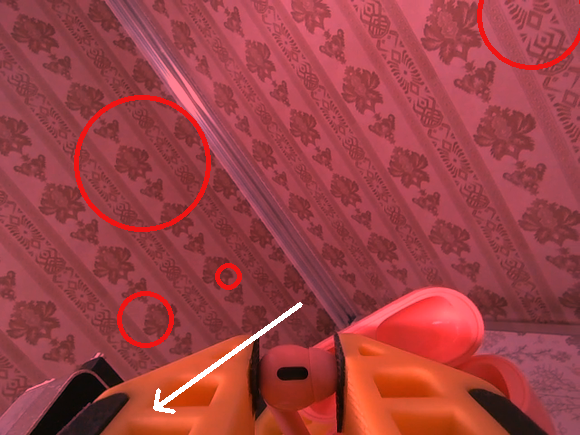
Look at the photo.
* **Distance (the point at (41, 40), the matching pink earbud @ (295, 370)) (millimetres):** 787
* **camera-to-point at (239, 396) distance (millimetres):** 63
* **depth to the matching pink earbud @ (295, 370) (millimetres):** 83
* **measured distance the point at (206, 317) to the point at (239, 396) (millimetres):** 679
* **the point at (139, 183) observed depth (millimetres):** 677
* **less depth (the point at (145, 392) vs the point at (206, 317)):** point at (145, 392)
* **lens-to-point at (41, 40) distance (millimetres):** 626
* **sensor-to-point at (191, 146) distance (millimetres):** 748
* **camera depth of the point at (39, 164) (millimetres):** 590
